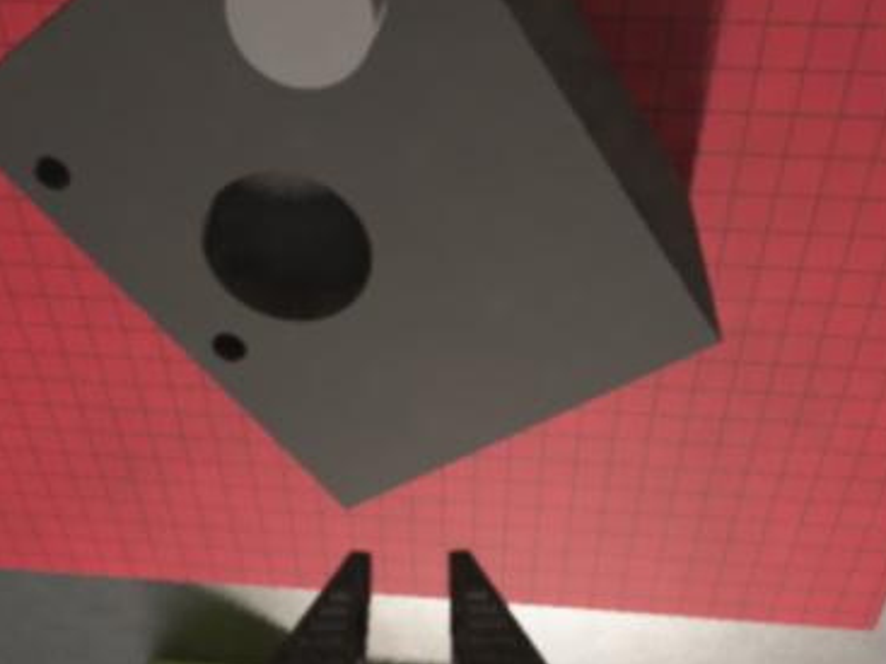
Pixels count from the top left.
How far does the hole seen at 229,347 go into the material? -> 0.7 cm
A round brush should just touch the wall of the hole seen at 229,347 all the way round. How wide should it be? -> 0.8 cm
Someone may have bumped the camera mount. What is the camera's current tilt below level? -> 54 deg
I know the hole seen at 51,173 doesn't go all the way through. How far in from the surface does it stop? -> 0.6 cm
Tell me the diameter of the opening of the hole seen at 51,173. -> 0.8 cm
